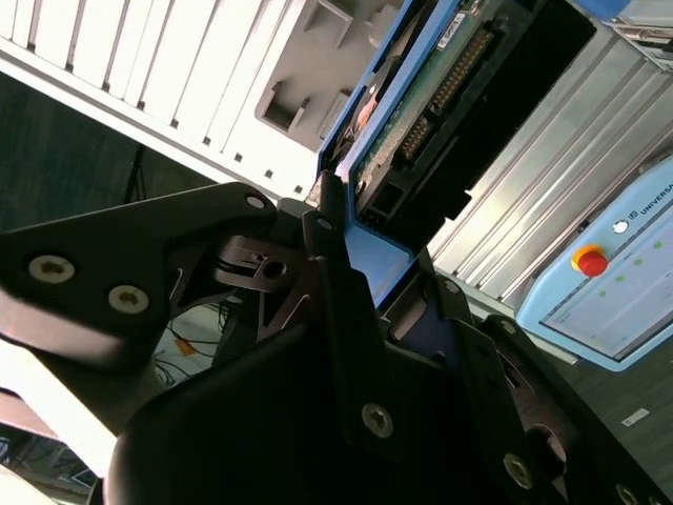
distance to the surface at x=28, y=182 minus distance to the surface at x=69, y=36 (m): 0.986
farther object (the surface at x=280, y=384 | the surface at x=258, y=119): surface at x=258, y=119
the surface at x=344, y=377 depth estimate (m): 0.073
